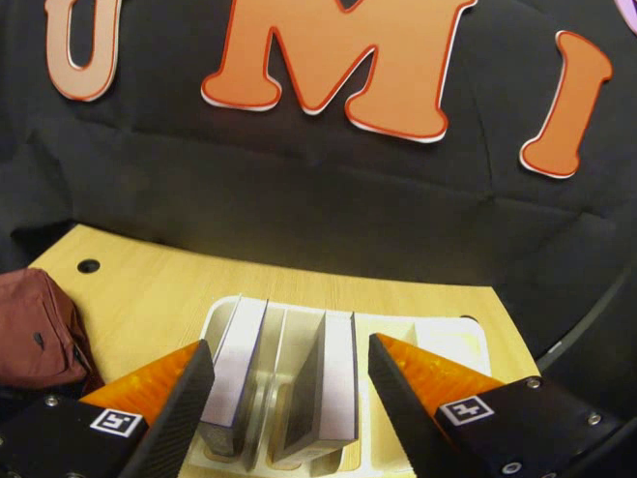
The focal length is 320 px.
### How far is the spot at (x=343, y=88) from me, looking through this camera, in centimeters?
Estimated at 38.6 centimeters.

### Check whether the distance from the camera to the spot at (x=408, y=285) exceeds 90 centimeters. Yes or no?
no

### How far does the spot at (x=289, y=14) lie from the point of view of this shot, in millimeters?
313 millimeters, roughly.

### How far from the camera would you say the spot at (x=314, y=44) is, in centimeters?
Looks like 34.3 centimeters.

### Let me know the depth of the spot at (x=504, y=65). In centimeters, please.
Its depth is about 34.1 centimeters.

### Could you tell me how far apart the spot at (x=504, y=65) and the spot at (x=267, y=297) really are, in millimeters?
Roughly 640 millimeters.

